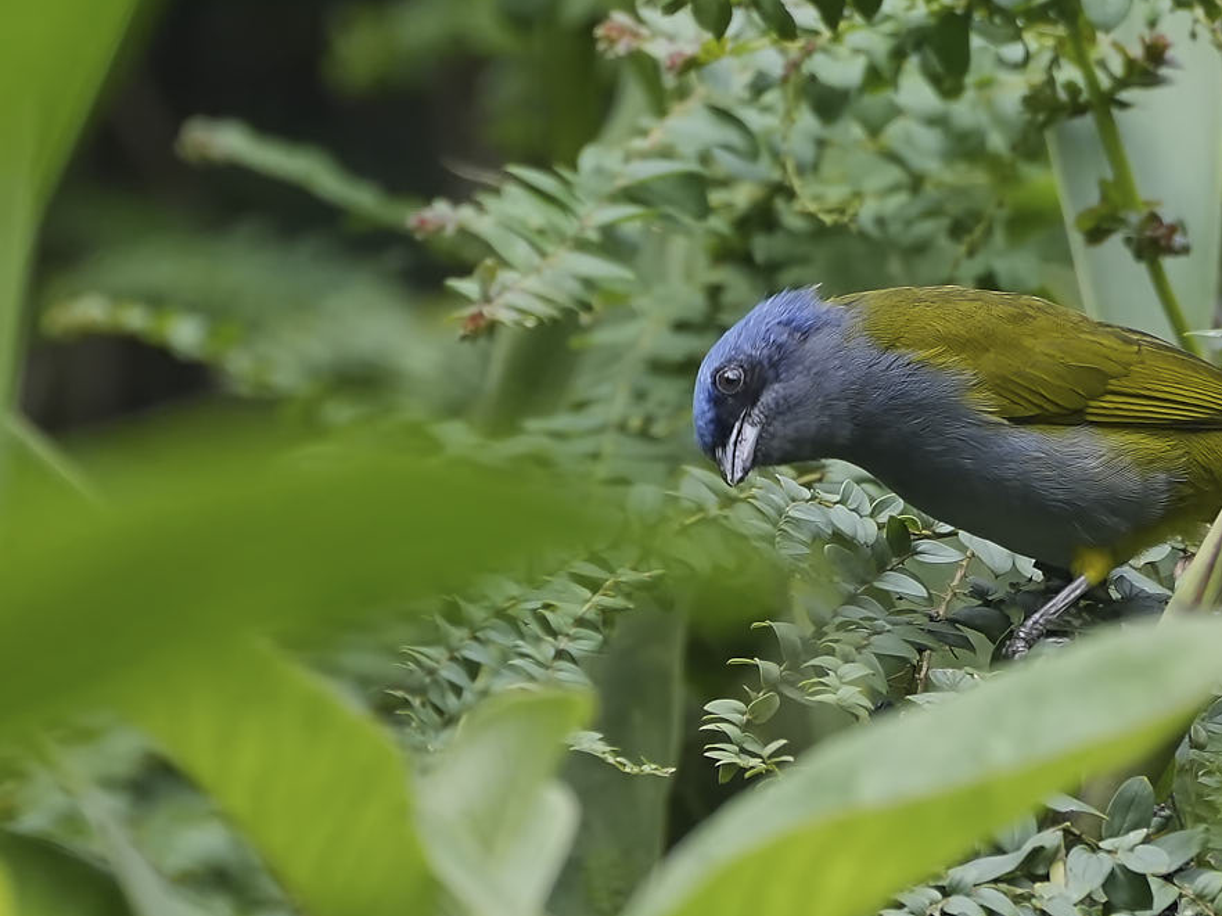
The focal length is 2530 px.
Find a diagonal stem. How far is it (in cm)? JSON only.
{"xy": [1122, 178], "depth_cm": 53.3}
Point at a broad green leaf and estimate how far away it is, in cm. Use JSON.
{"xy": [615, 791], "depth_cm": 47.0}
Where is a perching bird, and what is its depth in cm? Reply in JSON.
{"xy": [1014, 423], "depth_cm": 53.4}
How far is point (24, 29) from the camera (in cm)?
23.0
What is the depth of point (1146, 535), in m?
0.52
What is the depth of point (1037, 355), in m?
0.53
